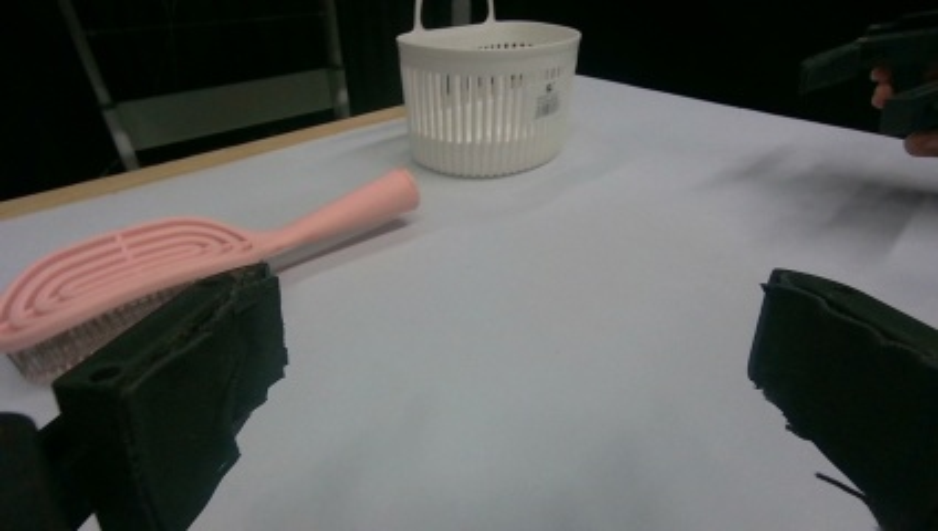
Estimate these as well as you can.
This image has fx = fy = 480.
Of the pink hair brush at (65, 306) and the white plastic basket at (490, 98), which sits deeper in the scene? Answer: white plastic basket
